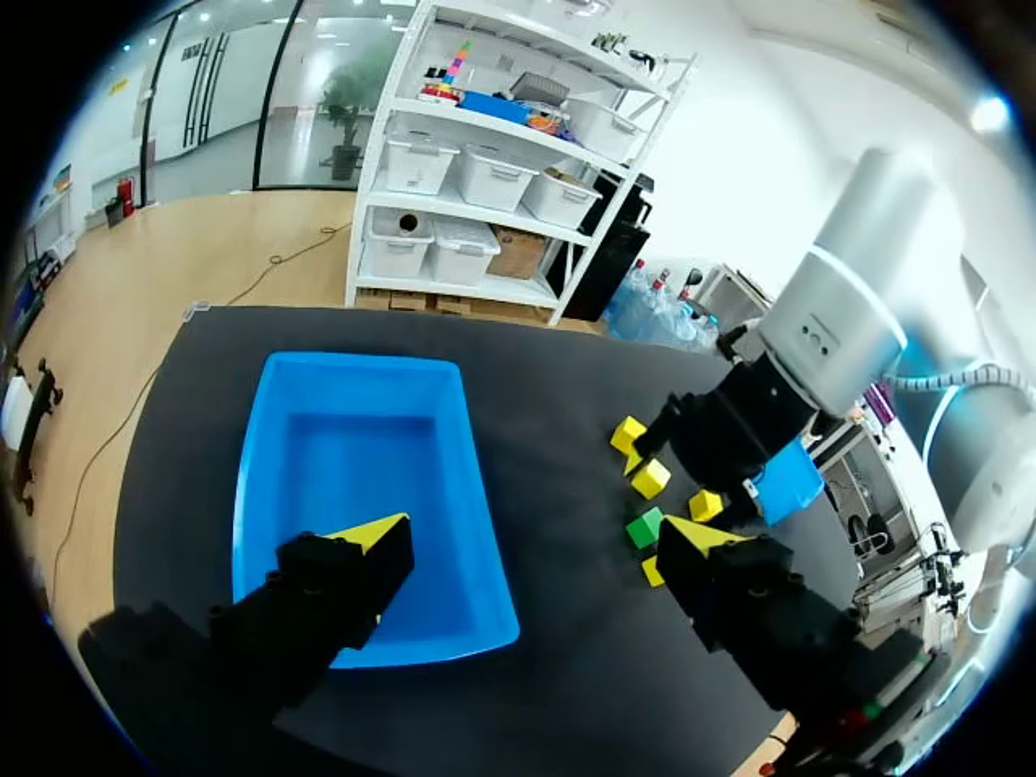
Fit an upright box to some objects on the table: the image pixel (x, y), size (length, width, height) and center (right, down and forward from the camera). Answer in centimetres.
- green cube: [645, 530]; [3.5, 2.8, 2.9]; [12.7, 14.4, 31.4] cm

